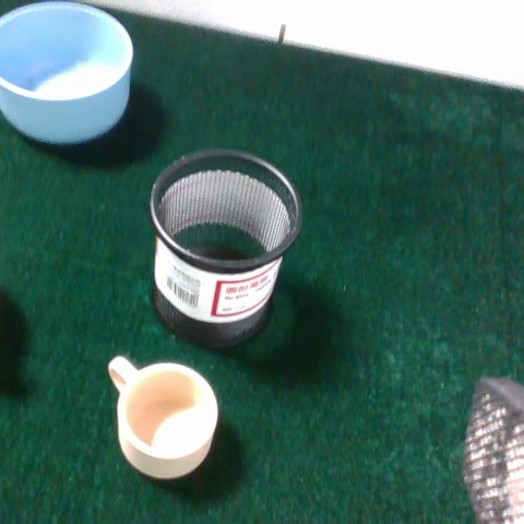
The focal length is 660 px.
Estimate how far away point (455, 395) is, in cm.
43.5
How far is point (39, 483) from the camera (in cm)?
38.0
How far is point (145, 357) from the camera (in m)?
0.432
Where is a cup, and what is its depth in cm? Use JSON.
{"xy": [167, 404], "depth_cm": 40.7}
